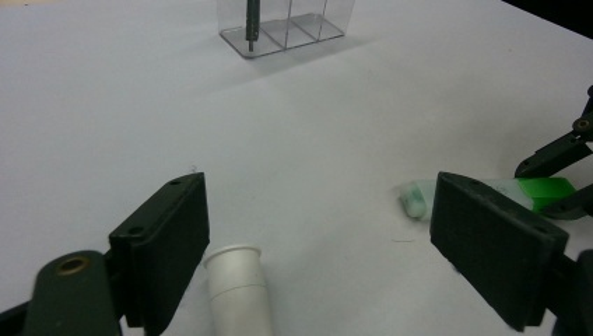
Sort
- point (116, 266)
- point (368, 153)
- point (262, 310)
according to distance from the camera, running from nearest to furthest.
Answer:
point (116, 266) → point (262, 310) → point (368, 153)

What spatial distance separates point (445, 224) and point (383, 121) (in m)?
0.17

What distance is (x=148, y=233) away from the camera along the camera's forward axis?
6.4 cm

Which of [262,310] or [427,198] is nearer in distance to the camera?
[262,310]

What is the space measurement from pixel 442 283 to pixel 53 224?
20.3 centimetres

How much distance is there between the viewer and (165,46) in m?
0.27

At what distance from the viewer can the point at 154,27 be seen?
0.968ft

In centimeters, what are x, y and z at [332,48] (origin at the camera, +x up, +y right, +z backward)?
(12.2, 3.8, -31.1)

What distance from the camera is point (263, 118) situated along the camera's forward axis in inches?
8.90

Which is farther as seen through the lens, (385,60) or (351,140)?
(385,60)

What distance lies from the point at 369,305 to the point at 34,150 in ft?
0.69

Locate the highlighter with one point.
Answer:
(509, 191)

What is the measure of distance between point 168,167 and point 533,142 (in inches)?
11.24

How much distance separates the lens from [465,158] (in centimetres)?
22.7

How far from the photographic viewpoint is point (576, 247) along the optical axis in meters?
0.18

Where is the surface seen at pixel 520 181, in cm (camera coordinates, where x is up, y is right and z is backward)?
(-0.9, 14.7, -19.5)

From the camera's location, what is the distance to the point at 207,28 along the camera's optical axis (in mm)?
306

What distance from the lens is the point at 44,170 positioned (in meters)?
0.17
